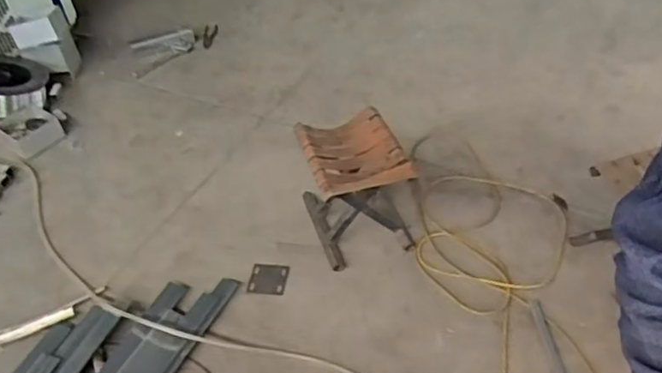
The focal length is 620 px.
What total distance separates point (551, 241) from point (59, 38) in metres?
2.050

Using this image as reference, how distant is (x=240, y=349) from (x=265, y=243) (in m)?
0.391

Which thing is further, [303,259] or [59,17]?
[59,17]

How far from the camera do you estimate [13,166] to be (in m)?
2.230

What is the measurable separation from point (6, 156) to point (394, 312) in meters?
1.549

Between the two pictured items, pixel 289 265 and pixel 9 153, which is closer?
pixel 289 265

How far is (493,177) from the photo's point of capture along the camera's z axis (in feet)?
6.554

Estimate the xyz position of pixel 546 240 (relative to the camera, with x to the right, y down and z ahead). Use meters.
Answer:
(0.626, 0.157, 1.763)

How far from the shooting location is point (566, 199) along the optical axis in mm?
1915

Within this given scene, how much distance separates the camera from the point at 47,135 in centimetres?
231.6

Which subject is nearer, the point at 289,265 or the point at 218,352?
the point at 218,352

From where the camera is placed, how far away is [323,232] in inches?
69.98

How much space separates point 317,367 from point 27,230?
1.104 meters

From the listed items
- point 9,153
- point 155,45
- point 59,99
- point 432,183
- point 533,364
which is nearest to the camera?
point 533,364

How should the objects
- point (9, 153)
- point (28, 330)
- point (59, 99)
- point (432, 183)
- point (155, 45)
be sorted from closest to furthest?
point (28, 330)
point (432, 183)
point (9, 153)
point (59, 99)
point (155, 45)

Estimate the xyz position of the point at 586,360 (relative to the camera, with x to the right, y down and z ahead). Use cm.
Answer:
(61.3, 41.8, 144.8)

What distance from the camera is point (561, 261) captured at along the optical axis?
170.0 centimetres

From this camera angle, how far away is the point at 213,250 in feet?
5.946

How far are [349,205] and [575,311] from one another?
2.157 ft

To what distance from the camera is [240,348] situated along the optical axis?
1523mm

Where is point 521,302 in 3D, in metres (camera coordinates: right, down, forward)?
(0.505, 0.306, 1.604)

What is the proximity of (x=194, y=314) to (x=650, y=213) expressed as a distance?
144.2cm

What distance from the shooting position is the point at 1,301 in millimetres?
1793
